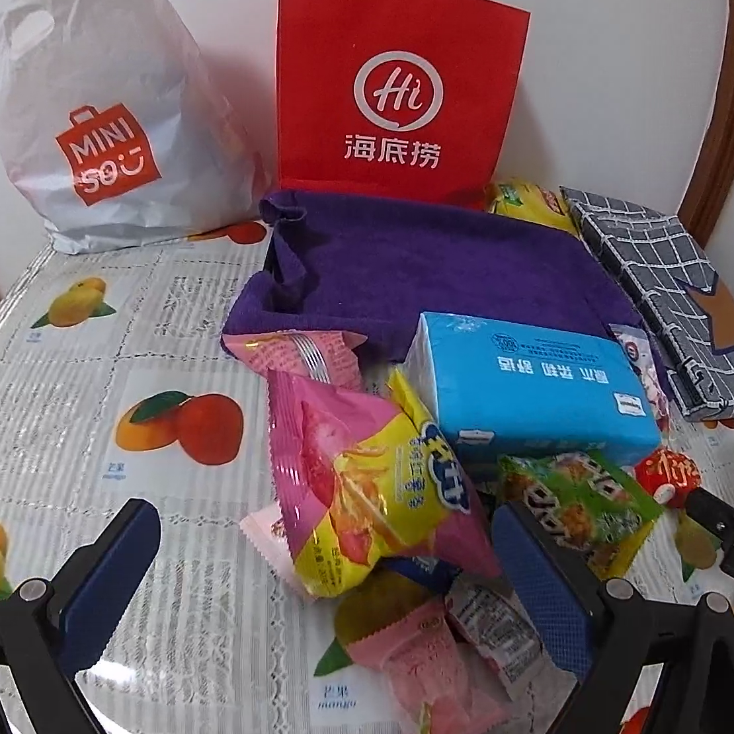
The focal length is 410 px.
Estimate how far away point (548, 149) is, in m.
0.429
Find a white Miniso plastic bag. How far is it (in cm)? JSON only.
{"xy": [115, 133], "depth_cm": 27.2}
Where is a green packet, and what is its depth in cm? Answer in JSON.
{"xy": [585, 502], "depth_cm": 14.3}
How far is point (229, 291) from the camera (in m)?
0.327
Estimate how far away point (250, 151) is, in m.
0.370
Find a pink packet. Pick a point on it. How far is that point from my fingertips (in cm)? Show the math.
Where the fingertips would meet: at (326, 494), depth ~ 13.1 cm
Pink packet: at (302, 354), depth ~ 20.2 cm
Ahead = object depth - fingertip depth = 20.2 - 13.1 = 7.1 cm
Right of the fingertips ~ -1.2 cm
Down from the fingertips ~ -5.2 cm
Straight-line distance = sqrt(ahead**2 + right**2 + down**2) = sqrt(7.1**2 + (-1.2)**2 + (-5.2)**2) = 8.9 cm
